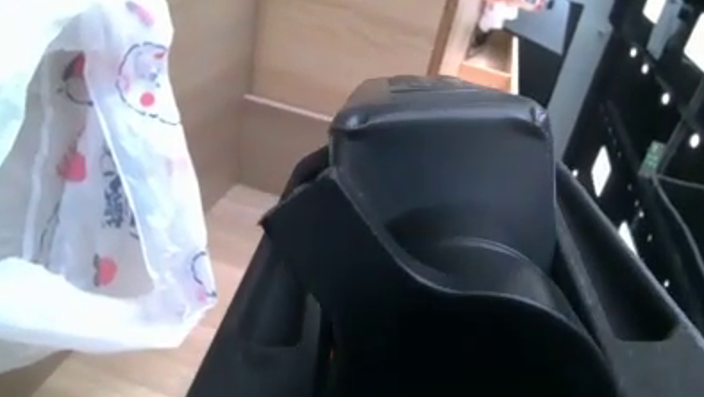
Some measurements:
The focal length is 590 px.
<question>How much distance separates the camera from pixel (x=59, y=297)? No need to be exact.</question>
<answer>0.45m.</answer>
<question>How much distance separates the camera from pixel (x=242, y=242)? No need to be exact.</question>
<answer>0.78m.</answer>
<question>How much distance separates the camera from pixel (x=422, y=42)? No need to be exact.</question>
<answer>0.76m.</answer>
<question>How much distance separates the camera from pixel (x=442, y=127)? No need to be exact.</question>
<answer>0.09m.</answer>
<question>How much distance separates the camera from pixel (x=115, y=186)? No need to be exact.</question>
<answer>0.49m.</answer>
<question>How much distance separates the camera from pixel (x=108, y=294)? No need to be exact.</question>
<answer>0.51m.</answer>
